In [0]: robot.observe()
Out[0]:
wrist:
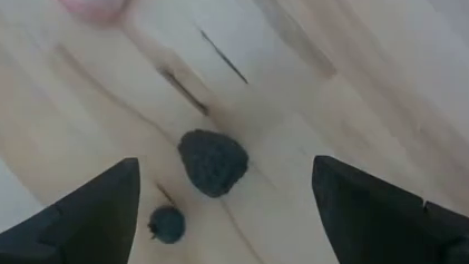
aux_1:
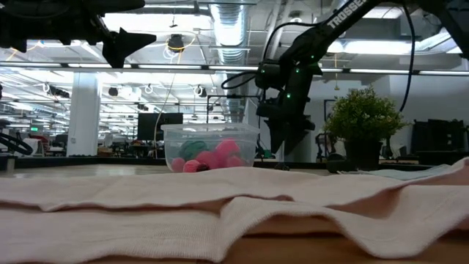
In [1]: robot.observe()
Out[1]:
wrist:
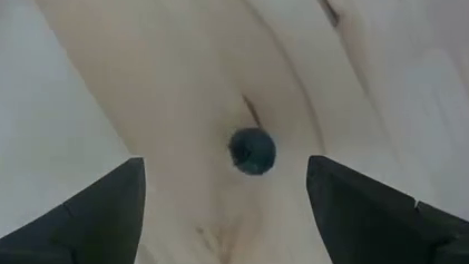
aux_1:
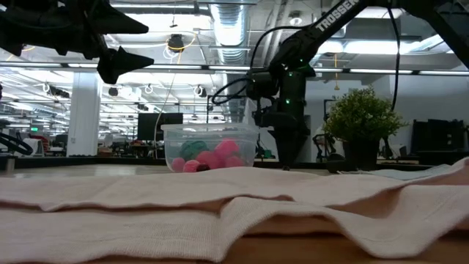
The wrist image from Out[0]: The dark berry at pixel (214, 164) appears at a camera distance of 0.135 meters.
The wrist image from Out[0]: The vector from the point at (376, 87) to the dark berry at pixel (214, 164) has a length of 0.073 meters.
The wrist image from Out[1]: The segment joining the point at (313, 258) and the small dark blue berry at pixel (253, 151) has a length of 0.054 meters.
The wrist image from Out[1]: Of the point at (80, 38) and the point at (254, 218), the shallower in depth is the point at (80, 38).
